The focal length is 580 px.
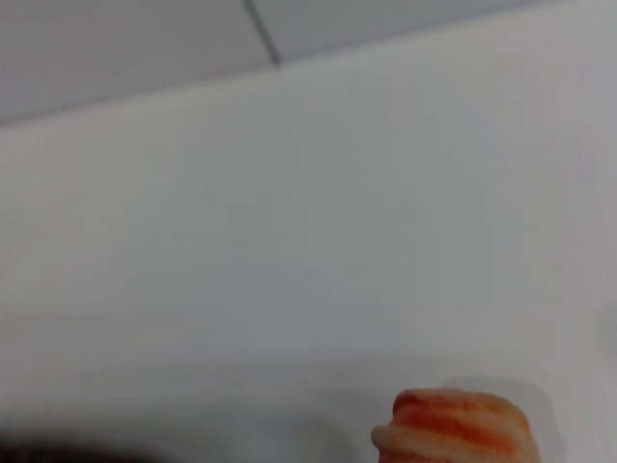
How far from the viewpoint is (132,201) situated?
0.265 m

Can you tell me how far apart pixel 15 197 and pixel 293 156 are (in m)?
0.150

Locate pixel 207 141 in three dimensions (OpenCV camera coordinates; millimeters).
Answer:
(-48, -41, 262)

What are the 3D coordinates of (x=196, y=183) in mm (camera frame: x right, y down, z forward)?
(-52, -21, 255)

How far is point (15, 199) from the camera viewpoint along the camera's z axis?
293mm

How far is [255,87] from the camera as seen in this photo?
263mm

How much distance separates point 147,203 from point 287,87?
0.081 meters

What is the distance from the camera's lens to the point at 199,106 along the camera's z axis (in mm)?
272

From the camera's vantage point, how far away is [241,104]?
0.263m

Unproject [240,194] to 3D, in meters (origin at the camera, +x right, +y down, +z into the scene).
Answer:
(-0.031, -0.016, 0.245)

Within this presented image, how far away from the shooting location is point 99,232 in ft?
0.868

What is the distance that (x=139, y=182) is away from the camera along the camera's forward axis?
267mm

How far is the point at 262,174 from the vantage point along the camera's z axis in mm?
244

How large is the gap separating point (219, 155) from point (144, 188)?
3.9 centimetres

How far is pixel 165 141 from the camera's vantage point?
272 mm
